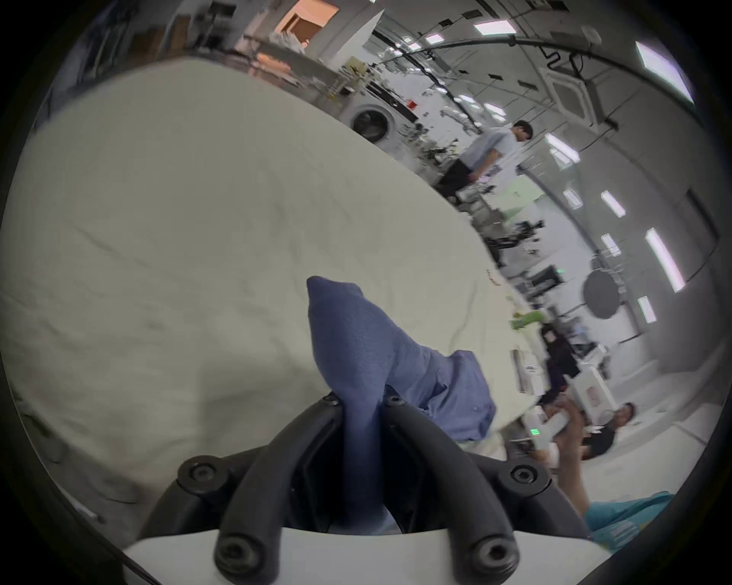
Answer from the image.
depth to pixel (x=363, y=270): 387 millimeters
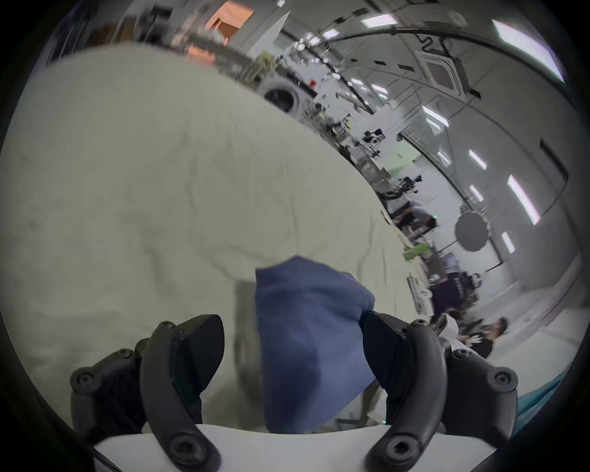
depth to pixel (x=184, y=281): 142 millimeters
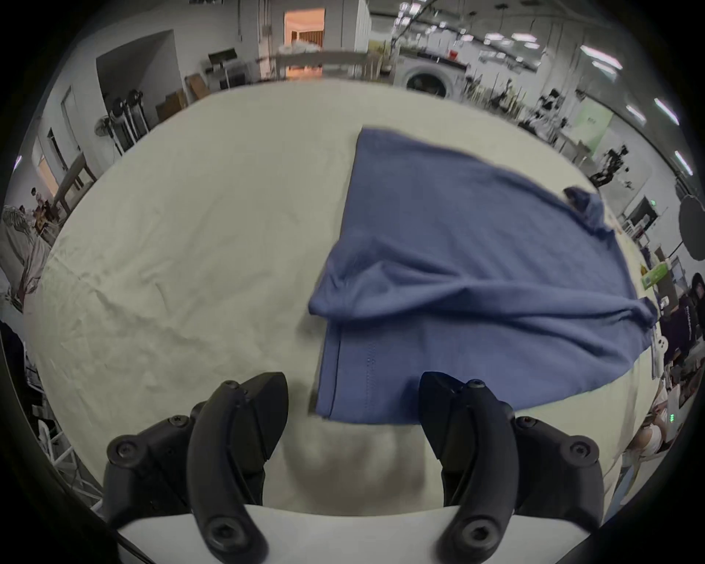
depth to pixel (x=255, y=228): 145 millimeters
